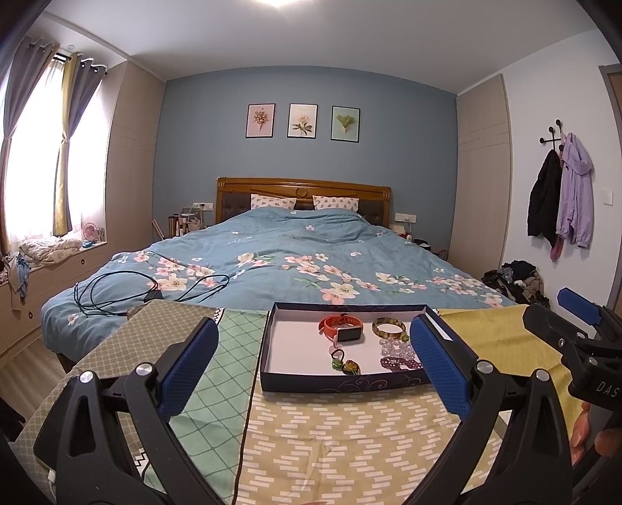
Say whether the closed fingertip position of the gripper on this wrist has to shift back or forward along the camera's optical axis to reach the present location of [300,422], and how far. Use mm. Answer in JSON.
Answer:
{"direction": "forward", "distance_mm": 73}

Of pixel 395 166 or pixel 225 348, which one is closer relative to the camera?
pixel 225 348

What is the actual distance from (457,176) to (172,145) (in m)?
3.384

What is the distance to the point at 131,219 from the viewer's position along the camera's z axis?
6.678 ft

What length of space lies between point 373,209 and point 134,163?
264.7 cm

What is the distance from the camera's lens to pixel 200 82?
83.02 inches

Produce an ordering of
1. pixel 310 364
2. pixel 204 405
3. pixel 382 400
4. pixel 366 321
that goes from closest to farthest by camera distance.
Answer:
pixel 204 405 < pixel 382 400 < pixel 310 364 < pixel 366 321

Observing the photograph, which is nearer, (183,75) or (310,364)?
(310,364)

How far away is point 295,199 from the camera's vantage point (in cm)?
229.6

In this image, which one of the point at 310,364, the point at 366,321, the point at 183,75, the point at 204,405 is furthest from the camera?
the point at 183,75

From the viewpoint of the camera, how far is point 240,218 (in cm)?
192.4

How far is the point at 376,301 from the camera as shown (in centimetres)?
67.5

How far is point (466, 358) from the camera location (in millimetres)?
66

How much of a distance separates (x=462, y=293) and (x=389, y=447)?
79.5cm

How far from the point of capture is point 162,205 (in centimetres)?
243.3

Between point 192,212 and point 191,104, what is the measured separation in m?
1.333

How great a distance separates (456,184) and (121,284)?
10.118 ft

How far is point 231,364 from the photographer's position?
283 mm

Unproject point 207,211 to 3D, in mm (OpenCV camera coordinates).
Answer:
(-1184, -431, 2455)

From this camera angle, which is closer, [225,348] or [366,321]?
[225,348]

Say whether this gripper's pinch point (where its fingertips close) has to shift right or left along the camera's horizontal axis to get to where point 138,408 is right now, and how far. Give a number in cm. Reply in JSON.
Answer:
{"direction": "left", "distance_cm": 4.9}

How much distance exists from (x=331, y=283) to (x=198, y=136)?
2.475 m

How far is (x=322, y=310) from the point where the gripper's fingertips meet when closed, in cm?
30.2

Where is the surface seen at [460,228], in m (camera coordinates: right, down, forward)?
(1.661, -0.241, 2.347)

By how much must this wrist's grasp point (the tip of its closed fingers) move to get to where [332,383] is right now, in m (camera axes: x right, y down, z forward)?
(0.022, 0.118, 0.114)

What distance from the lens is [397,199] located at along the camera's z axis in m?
2.452

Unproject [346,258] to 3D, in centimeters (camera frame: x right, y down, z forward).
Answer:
(16.2, 4.2, 117.2)
